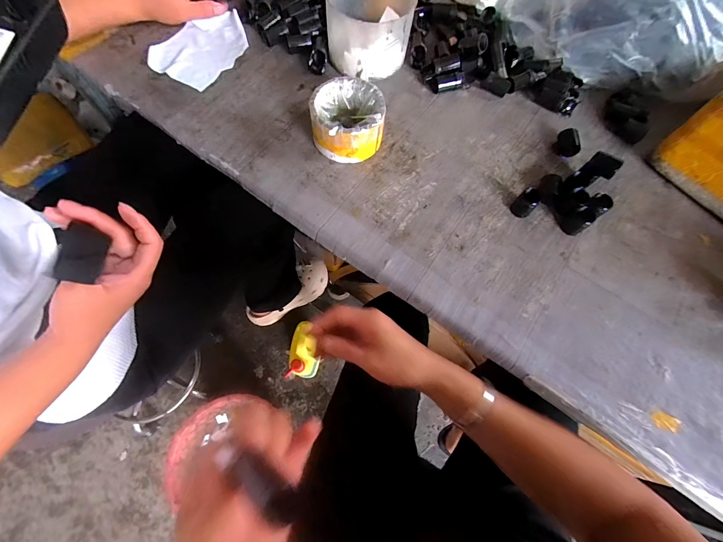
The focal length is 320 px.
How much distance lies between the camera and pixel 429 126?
16.60 inches

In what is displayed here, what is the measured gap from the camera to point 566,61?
1.450ft

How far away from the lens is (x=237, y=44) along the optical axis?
0.454 metres

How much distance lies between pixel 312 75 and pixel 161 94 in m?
0.199

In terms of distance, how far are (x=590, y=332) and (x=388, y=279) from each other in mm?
215

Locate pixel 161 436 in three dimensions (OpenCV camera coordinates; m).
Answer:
(-0.605, 0.501, 0.963)

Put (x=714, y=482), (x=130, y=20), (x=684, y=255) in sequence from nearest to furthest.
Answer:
(x=714, y=482) < (x=684, y=255) < (x=130, y=20)

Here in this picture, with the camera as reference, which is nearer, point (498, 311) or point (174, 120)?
point (498, 311)

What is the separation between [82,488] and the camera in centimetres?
91.4

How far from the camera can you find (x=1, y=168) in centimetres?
88.9

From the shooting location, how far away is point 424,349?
0.329 m

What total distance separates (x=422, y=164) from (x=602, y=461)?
35.2 cm

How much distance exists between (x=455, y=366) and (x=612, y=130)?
39.7 cm

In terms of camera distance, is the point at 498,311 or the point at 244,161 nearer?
the point at 498,311

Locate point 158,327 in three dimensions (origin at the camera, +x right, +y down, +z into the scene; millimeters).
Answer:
(-335, 94, 525)

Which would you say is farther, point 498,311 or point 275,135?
point 275,135

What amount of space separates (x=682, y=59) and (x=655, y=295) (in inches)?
11.83

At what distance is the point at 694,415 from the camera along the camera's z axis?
300 mm

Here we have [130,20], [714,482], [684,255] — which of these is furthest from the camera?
[130,20]

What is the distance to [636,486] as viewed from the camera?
0.893 feet

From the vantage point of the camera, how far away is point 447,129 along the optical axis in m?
0.420

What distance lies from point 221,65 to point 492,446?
0.574 m

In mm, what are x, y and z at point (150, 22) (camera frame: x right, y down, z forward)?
(-302, -356, 457)
